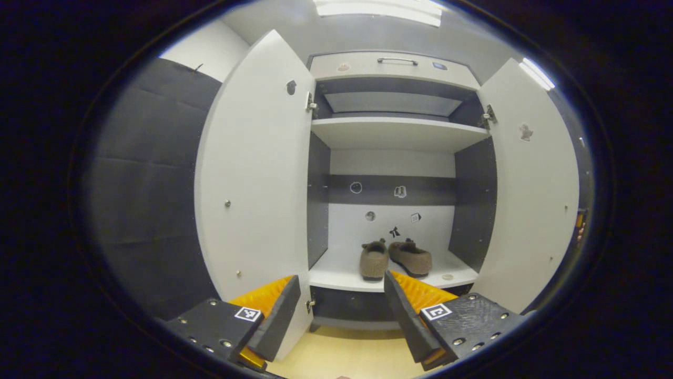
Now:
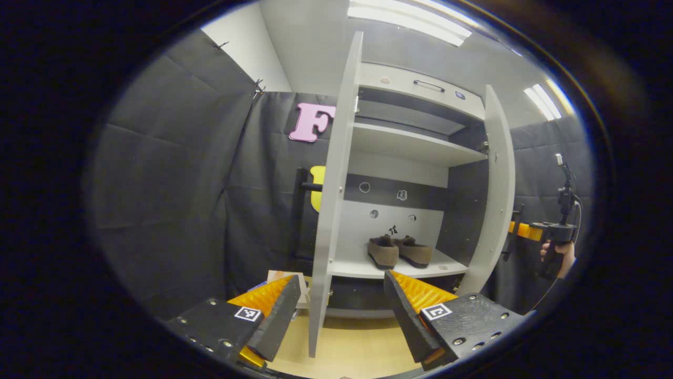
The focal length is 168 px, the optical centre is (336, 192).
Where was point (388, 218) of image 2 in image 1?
[387, 219]
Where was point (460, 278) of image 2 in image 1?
[467, 289]
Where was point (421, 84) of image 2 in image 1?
[387, 61]
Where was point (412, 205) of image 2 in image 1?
[414, 202]
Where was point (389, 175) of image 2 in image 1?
[382, 170]
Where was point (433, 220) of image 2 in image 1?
[442, 217]
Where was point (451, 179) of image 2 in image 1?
[458, 166]
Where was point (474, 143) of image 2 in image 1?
[475, 119]
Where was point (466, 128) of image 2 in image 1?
[463, 103]
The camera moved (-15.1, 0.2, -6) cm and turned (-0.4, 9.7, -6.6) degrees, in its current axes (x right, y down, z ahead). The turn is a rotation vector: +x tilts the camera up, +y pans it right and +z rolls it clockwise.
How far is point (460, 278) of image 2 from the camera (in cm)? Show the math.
In image 1: (467, 289)
Lens distortion: too large to triangulate
Depth ≈ 40.5 cm
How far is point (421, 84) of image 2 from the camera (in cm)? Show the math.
In image 1: (387, 61)
Lens distortion: too large to triangulate
Depth ≈ 42.0 cm
